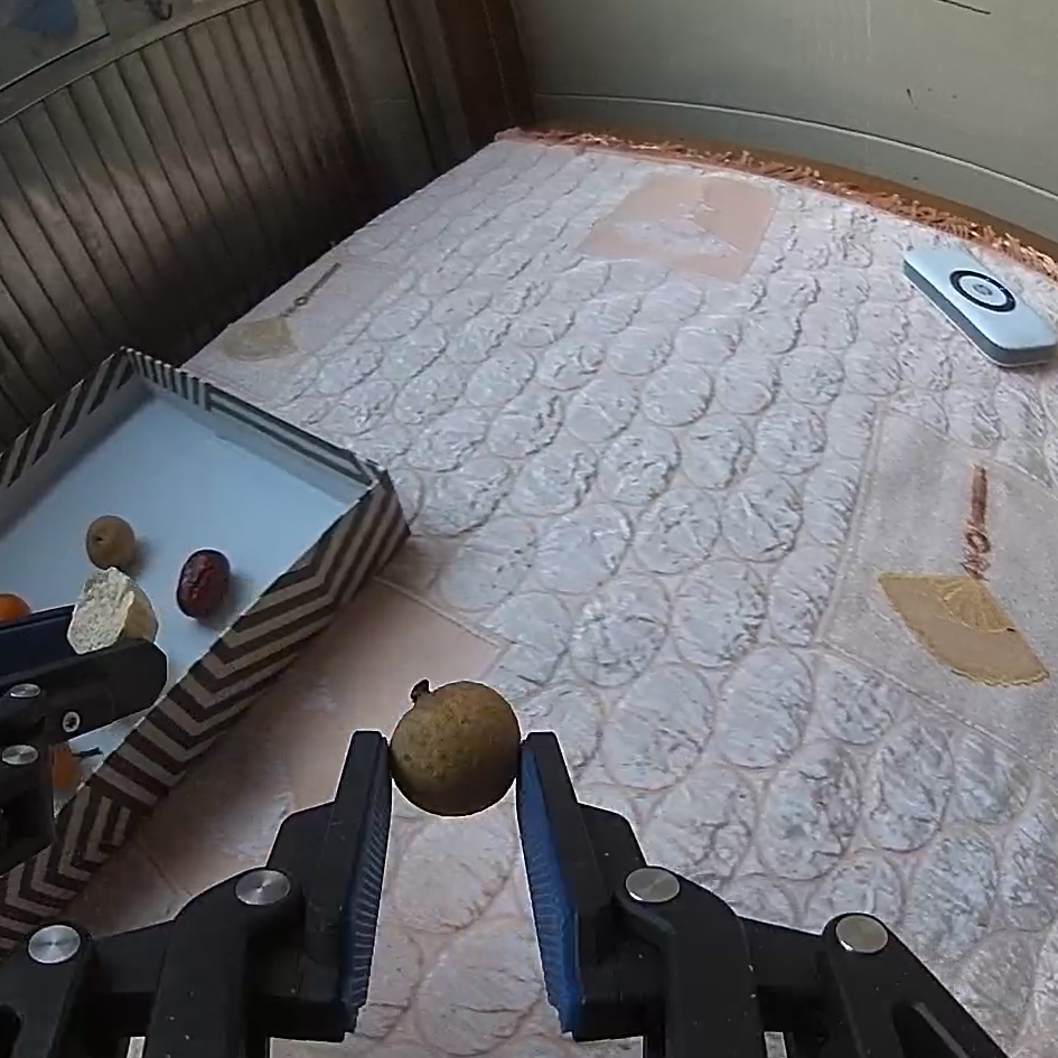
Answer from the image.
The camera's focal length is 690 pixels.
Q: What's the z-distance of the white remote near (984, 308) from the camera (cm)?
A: 25.6
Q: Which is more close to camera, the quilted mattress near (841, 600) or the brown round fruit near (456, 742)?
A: brown round fruit
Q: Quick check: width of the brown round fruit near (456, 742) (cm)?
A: 2.2
